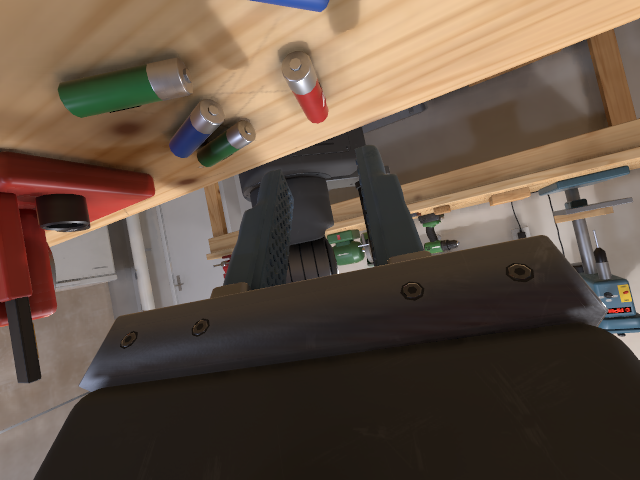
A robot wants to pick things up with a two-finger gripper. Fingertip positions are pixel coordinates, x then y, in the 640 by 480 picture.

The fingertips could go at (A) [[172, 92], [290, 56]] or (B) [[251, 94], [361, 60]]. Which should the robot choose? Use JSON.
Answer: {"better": "B", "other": "finger_hits_object"}

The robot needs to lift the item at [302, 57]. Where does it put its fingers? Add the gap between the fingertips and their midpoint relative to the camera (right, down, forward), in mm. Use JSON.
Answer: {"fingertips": [[275, 95], [342, 73]], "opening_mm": 37, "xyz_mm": [-6, -80, 154]}

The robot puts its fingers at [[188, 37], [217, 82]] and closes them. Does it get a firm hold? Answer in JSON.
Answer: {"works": false, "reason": "slips"}

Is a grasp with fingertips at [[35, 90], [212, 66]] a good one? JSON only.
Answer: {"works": true}

